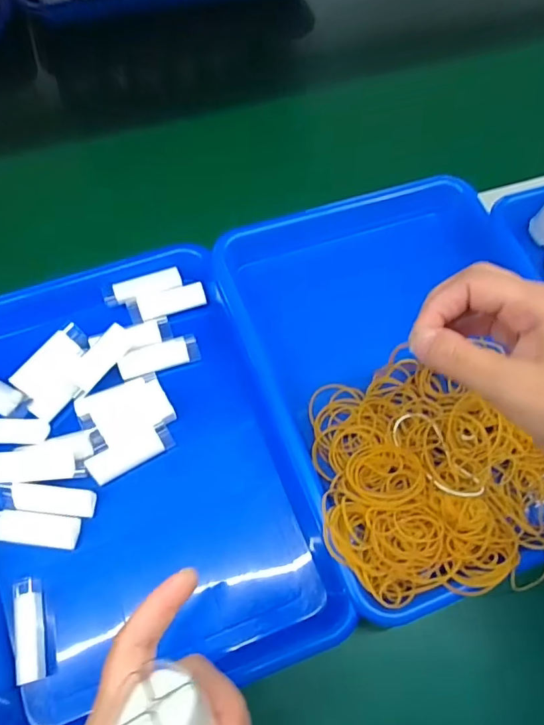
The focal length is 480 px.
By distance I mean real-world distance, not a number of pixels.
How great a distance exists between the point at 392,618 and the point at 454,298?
0.660ft

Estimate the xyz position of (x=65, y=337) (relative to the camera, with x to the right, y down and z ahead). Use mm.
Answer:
(-163, -15, 393)

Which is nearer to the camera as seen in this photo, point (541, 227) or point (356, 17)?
point (541, 227)

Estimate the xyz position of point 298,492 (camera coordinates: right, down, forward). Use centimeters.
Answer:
(2.0, 9.9, 35.0)

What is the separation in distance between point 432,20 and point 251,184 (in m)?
1.257

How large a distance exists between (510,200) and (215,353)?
0.971 feet

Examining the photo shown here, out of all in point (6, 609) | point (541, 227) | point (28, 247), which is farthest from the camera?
point (28, 247)

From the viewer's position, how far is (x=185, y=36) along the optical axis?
67.8cm

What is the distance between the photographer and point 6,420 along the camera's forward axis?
367 millimetres

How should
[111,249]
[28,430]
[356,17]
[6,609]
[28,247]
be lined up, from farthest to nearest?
[356,17] → [111,249] → [28,247] → [28,430] → [6,609]

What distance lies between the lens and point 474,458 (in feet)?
1.138

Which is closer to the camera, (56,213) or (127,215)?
(56,213)

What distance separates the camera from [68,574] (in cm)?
32.6

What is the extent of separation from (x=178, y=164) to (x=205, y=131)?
5.5 centimetres

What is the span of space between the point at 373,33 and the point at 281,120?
4.297ft

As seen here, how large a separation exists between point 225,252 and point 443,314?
210 millimetres

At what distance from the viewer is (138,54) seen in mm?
675

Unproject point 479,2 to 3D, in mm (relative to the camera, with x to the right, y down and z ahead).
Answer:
(574, -962, 1503)

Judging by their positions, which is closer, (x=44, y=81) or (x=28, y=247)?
(x=28, y=247)

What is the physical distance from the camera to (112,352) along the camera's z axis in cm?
39.0

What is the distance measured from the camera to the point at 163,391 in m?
0.378

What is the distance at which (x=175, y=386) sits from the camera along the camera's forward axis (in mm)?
387

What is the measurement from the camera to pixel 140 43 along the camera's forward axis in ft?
2.181
